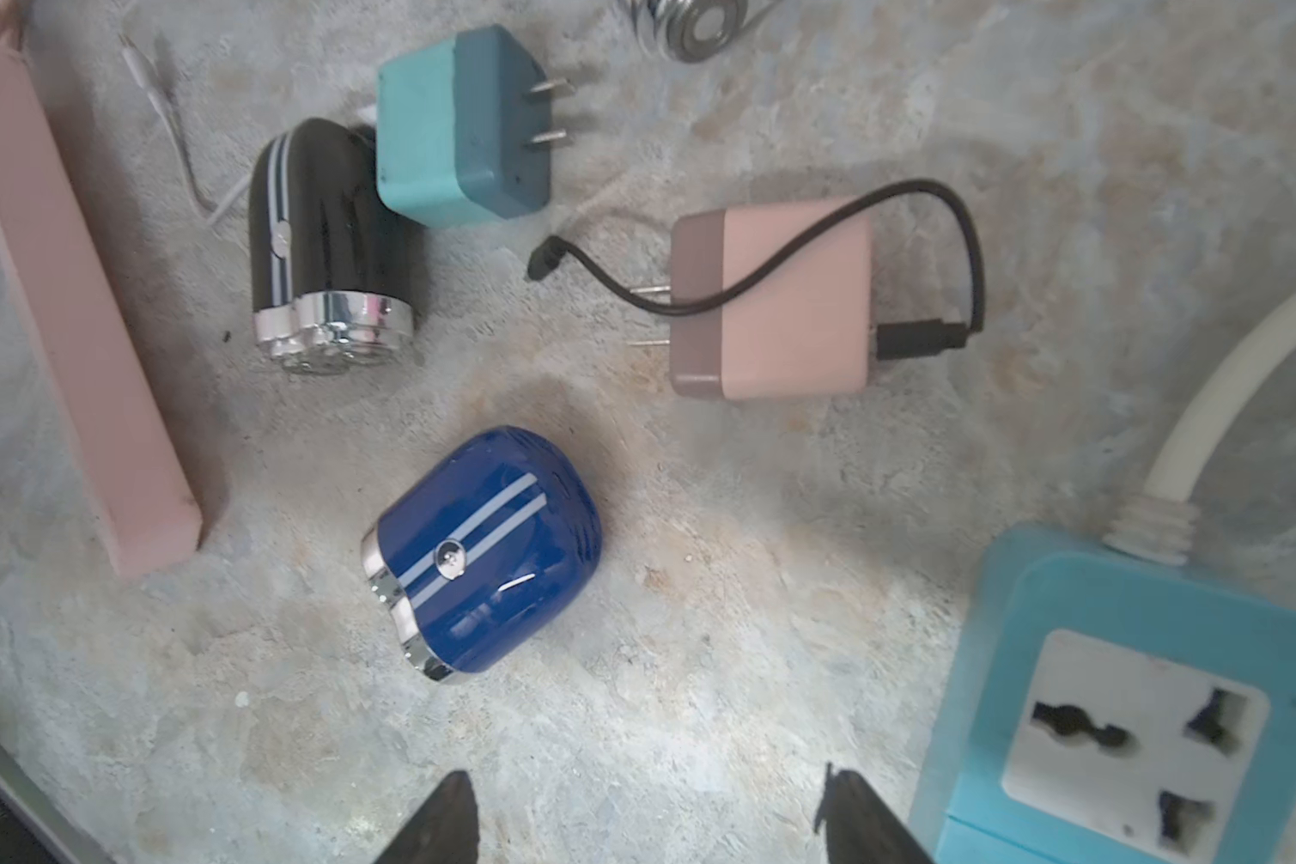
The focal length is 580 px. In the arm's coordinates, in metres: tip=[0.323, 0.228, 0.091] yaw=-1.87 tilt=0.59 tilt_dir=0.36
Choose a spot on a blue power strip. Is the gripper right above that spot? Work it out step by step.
Blue power strip: pixel (1140, 698)
Where the gripper would land: (752, 653)
Offset right in the image ≈ 0.079 m
Offset up in the image ≈ 0.012 m (measured in the arm's xy plane; from this camera angle, the point appears below the landing spot)
Image right, in the arm's axes = (cos(yaw), sin(yaw)) = (cos(-1.87), sin(-1.87)) = (-0.295, -0.956)
Image up, in the arm's axes = (-sin(yaw), cos(yaw)) = (0.956, -0.295)
Move = offset right × image right + offset up × image up = 0.079 × (-0.295, -0.956) + 0.012 × (0.956, -0.295) = (-0.012, -0.079) m
New position = tip + move = (0.323, 0.228) + (-0.012, -0.079) = (0.311, 0.149) m
Distance to move = √((-0.012)² + (-0.079)²) = 0.080 m
Lined up (within 0.02 m)? 0.080 ≥ 0.02, so no
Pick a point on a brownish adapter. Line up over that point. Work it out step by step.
Brownish adapter: pixel (785, 340)
Where the gripper would land: (752, 653)
Offset right in the image ≈ 0.014 m
Offset up in the image ≈ 0.078 m
Image right, in the arm's axes = (cos(yaw), sin(yaw)) = (cos(-1.87), sin(-1.87)) = (-0.295, -0.956)
Image up, in the arm's axes = (-sin(yaw), cos(yaw)) = (0.956, -0.295)
Move = offset right × image right + offset up × image up = 0.014 × (-0.295, -0.956) + 0.078 × (0.956, -0.295) = (0.070, -0.036) m
New position = tip + move = (0.323, 0.228) + (0.070, -0.036) = (0.393, 0.192) m
Distance to move = √(0.070² + (-0.036)²) = 0.079 m
Lined up to begin with (within 0.02 m)? 0.079 ≥ 0.02, so no
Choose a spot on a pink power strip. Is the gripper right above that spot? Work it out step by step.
Pink power strip: pixel (143, 501)
Where the gripper would land: (752, 653)
Offset right in the image ≈ -0.240 m
Offset up in the image ≈ 0.035 m
Image right, in the arm's axes = (cos(yaw), sin(yaw)) = (cos(-1.87), sin(-1.87)) = (-0.295, -0.956)
Image up, in the arm's axes = (-sin(yaw), cos(yaw)) = (0.956, -0.295)
Move = offset right × image right + offset up × image up = -0.240 × (-0.295, -0.956) + 0.035 × (0.956, -0.295) = (0.104, 0.219) m
New position = tip + move = (0.323, 0.228) + (0.104, 0.219) = (0.427, 0.447) m
Distance to move = √(0.104² + 0.219²) = 0.242 m
Lined up (within 0.02 m)? 0.242 ≥ 0.02, so no
